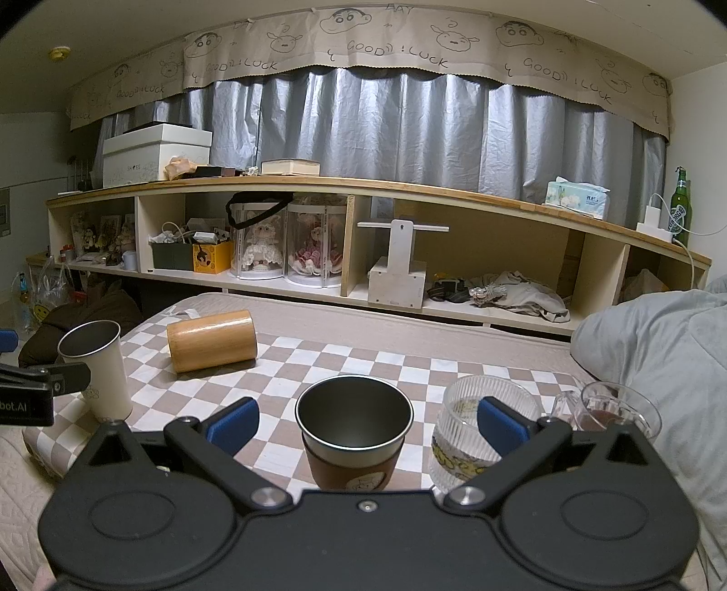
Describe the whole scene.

Several cups and glasses sit on and around a brown and white checkered cloth on a bed-like surface. Behind them is a wooden shelf unit holding dolls, boxes and other household items, with a silvery curtain above it. A rumpled grey-blue piece of bedding lies on the right.

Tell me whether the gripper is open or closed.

The gripper is open, with its two blue-padded fingers spread apart.

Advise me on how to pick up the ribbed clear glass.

Grip its sides gently; it may break.

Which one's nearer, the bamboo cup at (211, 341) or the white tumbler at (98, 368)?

The white tumbler

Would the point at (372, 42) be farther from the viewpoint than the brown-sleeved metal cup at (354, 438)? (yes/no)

Yes

